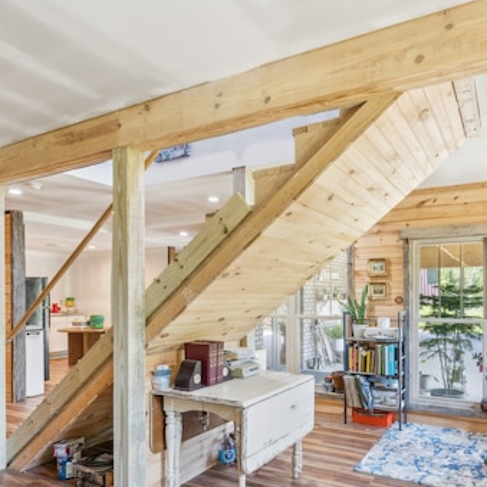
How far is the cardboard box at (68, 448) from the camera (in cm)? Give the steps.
Endpoints: (53, 450), (84, 447)
Actual size ~ 22.9 cm
Apparent size = sqrt((84 - 53)**2 + (450 - 447)**2) = 31 px
Focal length ~ 440 px
Depth = focal length * actual size / apparent size = 440 * 22.9 / 31 = 325.0 cm
